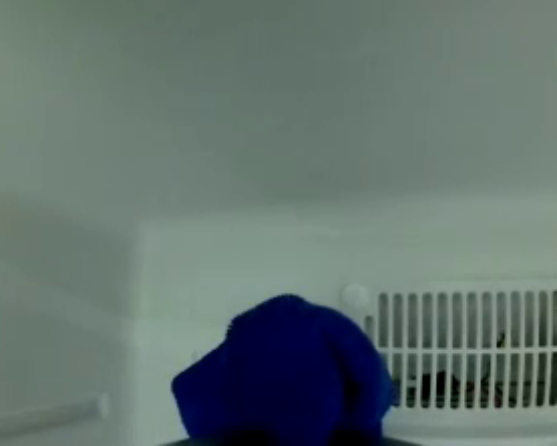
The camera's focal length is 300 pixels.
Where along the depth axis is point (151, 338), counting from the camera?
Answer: 146 millimeters
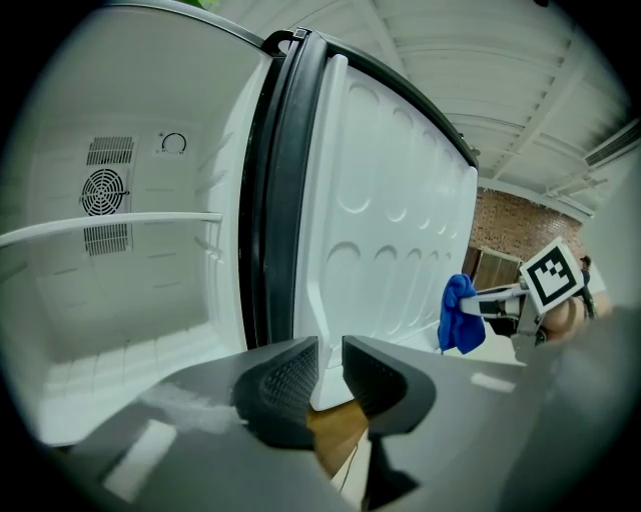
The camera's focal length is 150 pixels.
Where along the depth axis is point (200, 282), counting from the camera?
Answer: 244 millimeters
